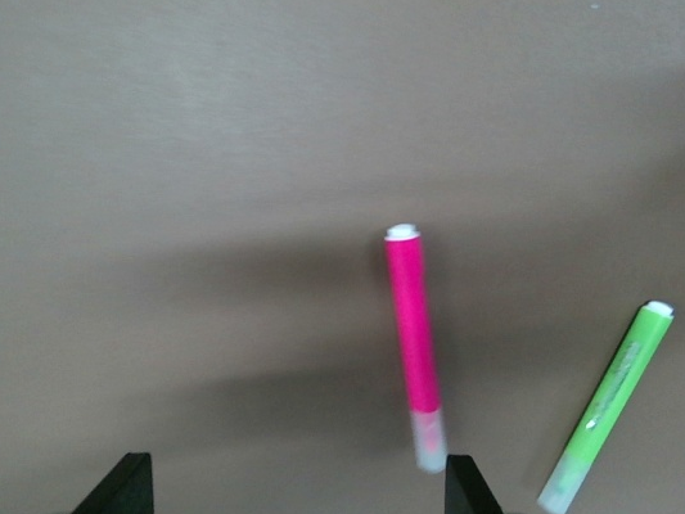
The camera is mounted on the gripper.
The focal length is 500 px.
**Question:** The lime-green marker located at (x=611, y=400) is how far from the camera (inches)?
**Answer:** Looks like 10.6 in.

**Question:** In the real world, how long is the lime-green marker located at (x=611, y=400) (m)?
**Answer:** Roughly 0.137 m at its longest.

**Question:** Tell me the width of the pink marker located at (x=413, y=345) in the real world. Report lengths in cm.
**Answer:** 1.5 cm

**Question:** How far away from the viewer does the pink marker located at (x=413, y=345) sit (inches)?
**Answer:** That's 9.8 in.

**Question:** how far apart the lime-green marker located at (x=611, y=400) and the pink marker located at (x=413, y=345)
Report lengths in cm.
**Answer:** It's about 11.9 cm.

